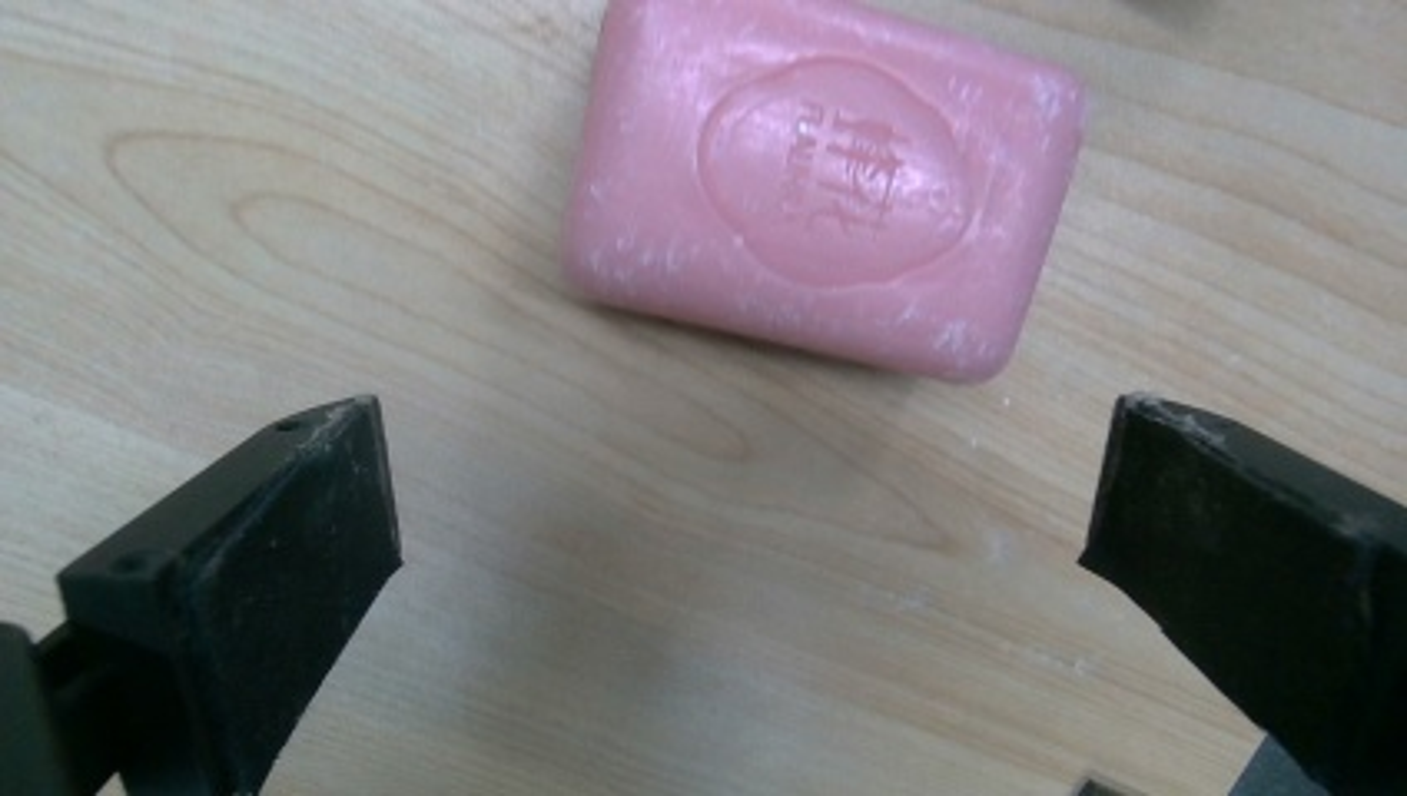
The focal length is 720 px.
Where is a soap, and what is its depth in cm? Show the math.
Location: (824, 180)
Endpoints: (586, 120), (1052, 228)
Apparent span = sqrt((1052 - 586)^2 + (228 - 120)^2) = 478 px
True span ≈ 7.2 cm
Depth = focal length * true span / apparent span = 720 * 7.2 / 478 = 10.8 cm
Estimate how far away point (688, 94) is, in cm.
10.1
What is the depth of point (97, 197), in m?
0.12
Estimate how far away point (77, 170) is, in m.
0.12
